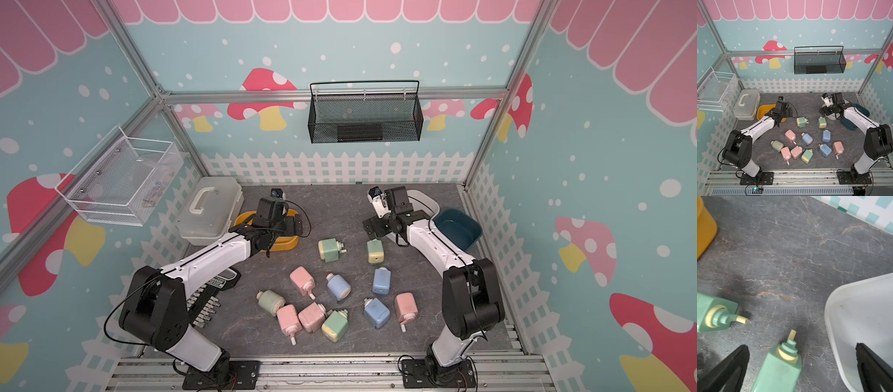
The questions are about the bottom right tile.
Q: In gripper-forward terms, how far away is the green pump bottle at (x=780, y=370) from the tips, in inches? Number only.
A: 1.0
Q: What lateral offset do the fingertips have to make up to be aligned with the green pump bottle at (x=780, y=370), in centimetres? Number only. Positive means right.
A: -2.8
